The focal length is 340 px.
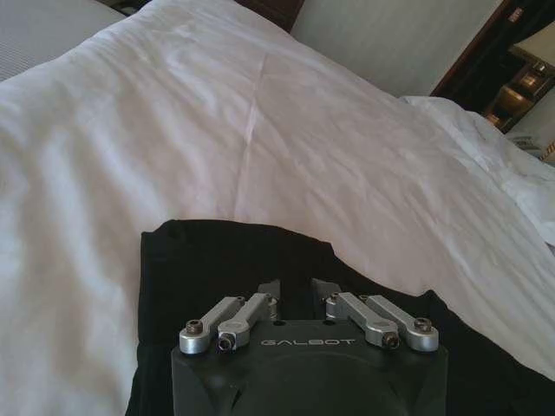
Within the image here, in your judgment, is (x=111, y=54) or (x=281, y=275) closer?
(x=281, y=275)

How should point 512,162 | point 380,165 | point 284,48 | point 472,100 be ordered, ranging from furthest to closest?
1. point 472,100
2. point 512,162
3. point 284,48
4. point 380,165

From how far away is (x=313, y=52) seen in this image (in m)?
1.188

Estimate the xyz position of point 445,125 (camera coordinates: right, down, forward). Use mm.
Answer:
(656, -348, 1348)

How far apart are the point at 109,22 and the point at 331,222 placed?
104.1 cm

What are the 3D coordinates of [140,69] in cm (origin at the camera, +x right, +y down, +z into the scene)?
(-22.4, -23.2, 54.9)

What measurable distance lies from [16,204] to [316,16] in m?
3.230

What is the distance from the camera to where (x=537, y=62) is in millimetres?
1960

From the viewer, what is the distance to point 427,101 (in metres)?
1.530

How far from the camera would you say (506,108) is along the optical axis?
214.3 centimetres

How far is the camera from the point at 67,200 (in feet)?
0.984

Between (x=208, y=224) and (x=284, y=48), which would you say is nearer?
(x=208, y=224)

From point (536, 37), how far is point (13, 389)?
2.612 m

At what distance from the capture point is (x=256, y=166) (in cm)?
45.2

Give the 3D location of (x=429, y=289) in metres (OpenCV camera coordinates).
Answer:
(0.206, 0.105, 0.467)

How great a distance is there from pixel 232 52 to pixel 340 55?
2694mm

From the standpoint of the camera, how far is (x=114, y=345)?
0.715 ft

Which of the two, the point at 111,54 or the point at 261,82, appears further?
the point at 261,82

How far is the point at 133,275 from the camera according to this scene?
0.273 meters

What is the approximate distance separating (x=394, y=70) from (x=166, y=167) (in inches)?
133.09

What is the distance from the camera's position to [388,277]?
43.7 centimetres

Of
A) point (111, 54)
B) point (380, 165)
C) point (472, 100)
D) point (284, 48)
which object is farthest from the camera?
point (472, 100)

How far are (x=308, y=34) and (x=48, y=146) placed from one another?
3151 mm
